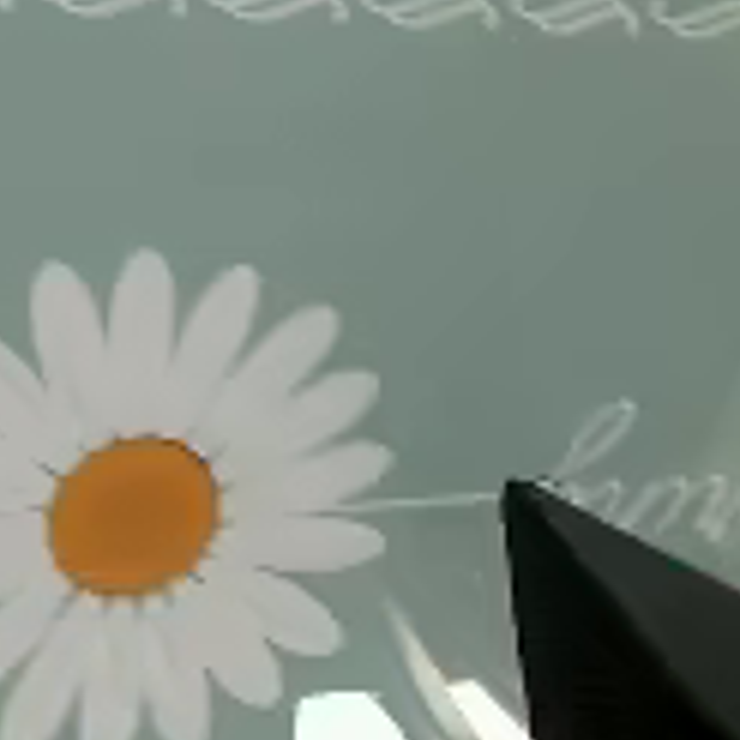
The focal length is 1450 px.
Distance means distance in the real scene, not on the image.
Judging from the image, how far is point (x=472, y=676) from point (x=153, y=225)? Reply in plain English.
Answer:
A string stretched from point (x=472, y=676) to point (x=153, y=225) would measure 5.6 inches.
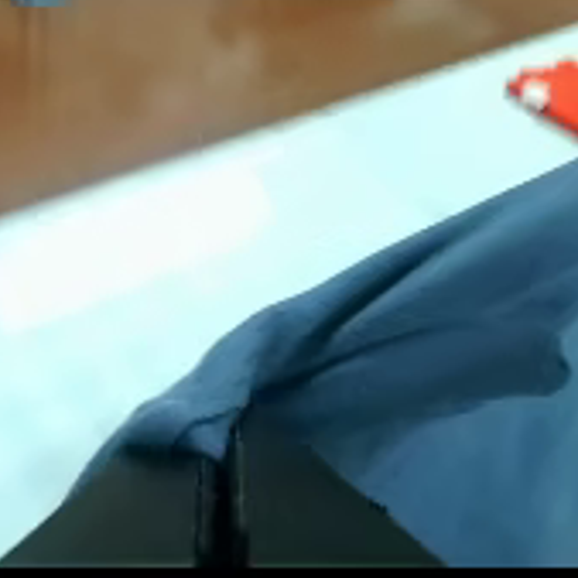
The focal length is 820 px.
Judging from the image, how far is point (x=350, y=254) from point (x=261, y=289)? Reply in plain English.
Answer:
A string stretched from point (x=350, y=254) to point (x=261, y=289) would measure 5.4 inches.
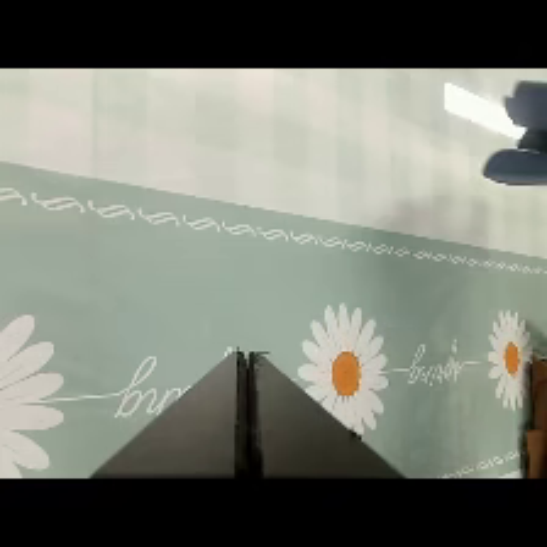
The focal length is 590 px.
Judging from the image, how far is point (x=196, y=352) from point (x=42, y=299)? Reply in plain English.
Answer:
A string stretched from point (x=196, y=352) to point (x=42, y=299) would measure 4.4 inches.
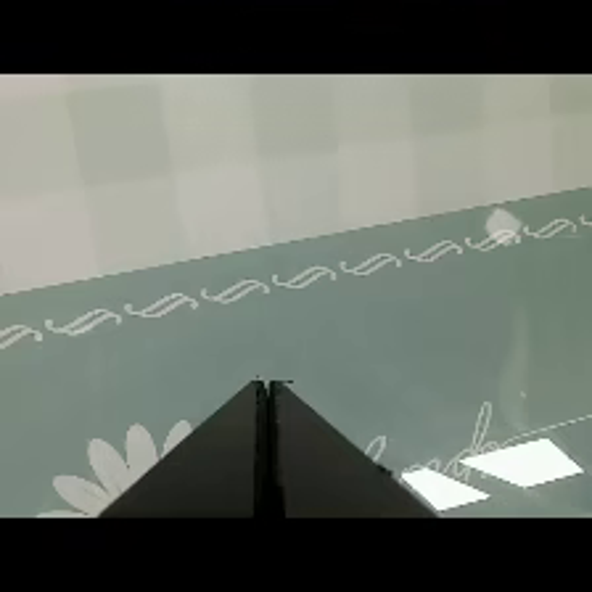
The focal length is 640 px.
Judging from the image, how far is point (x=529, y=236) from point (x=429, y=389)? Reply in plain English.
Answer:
A string stretched from point (x=529, y=236) to point (x=429, y=389) would measure 3.8 inches.
